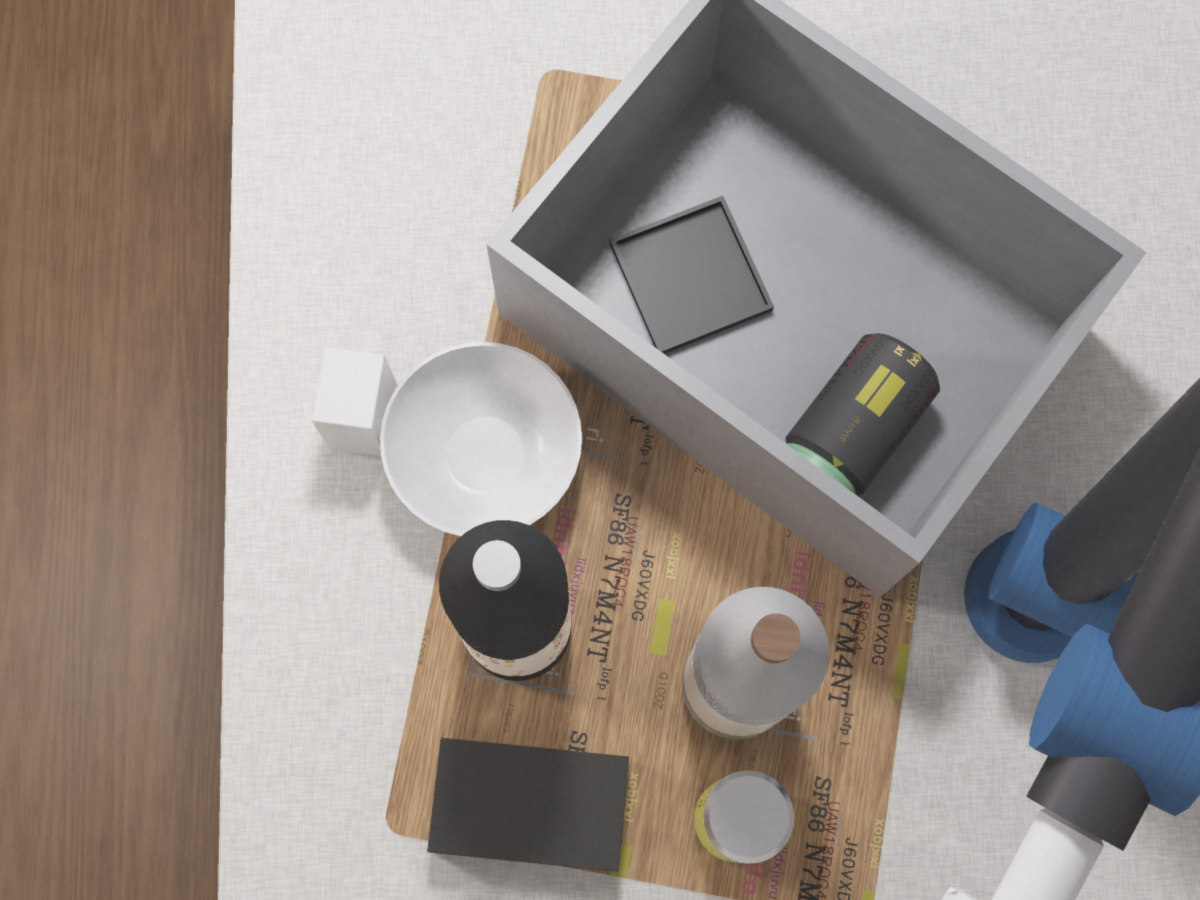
am i right that the box at (528, 804) is further from camera than the bottle at (508, 598)
A) No
B) Yes
B)
How far do you reckon the box at (528, 804) is from the spot at pixel (746, 728)?
A) 32 centimeters
B) 19 centimeters
B)
For this image, determine the depth of the spot at pixel (802, 560).
A) 37 centimeters
B) 138 centimeters
C) 71 centimeters
D) 267 centimeters
B)
What distance separates the spot at pixel (1138, 840) from the camera?
A) 133 centimeters
B) 68 centimeters
C) 34 centimeters
D) 262 centimeters
A)
Find out if the can at (744, 817) is farther than 200 centimeters from the camera
A) No
B) Yes
A)
What distance separates the jar at (865, 410) from the camera?
A) 454 centimeters
B) 133 centimeters
C) 245 centimeters
B)
